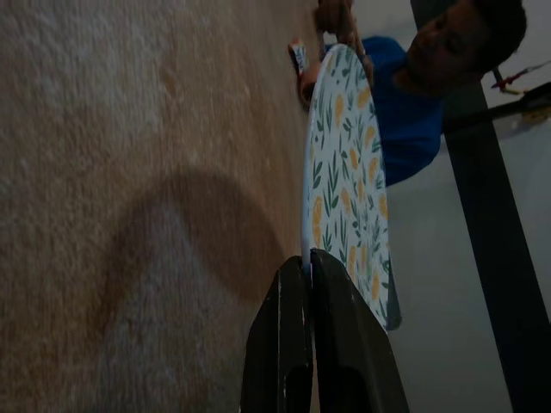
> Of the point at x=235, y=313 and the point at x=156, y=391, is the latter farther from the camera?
Nope.
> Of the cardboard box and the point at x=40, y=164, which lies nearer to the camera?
Not in the image.
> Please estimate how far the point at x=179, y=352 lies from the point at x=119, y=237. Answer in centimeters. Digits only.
5.2
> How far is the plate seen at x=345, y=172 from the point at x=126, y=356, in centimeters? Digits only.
12.7
